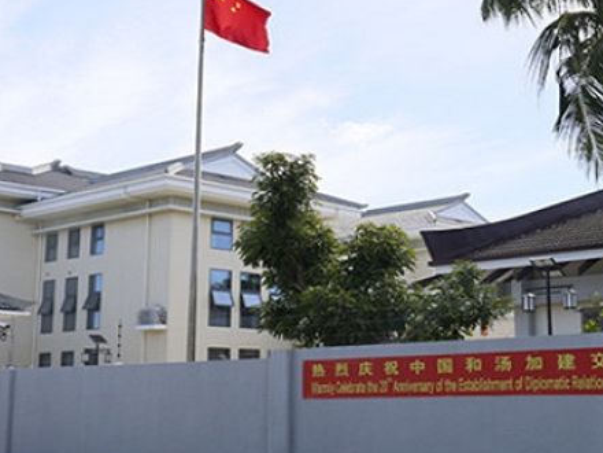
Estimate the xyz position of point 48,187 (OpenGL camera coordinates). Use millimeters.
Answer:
(-10232, 1588, -43492)

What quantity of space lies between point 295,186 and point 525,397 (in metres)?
11.8

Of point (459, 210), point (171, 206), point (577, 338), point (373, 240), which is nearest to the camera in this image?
point (577, 338)

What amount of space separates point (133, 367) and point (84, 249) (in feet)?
86.6

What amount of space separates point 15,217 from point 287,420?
31.6 metres

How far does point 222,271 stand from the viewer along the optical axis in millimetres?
38452

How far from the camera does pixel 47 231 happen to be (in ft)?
137

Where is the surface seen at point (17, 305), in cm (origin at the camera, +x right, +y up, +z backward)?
(-730, -202, -2768)

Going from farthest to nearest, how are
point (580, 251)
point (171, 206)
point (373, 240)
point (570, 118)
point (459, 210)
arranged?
1. point (459, 210)
2. point (171, 206)
3. point (373, 240)
4. point (580, 251)
5. point (570, 118)

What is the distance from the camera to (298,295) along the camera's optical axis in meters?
21.3

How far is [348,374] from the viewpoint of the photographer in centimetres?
1199

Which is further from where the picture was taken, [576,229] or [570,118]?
[576,229]

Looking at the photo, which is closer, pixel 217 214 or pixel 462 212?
pixel 217 214

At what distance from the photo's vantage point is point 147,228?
3769 cm

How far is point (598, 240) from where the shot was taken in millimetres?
17624

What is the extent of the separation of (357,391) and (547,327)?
8.05 meters

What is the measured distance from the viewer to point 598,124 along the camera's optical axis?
14.3 metres

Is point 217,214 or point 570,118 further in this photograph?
point 217,214

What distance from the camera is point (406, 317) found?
20.6 metres

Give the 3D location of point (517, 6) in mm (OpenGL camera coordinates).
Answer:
(2897, 2955, -14050)

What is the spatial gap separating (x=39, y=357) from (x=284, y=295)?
21.7 m

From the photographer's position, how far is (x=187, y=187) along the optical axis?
36525 mm

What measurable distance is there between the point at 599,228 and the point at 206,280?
21100mm
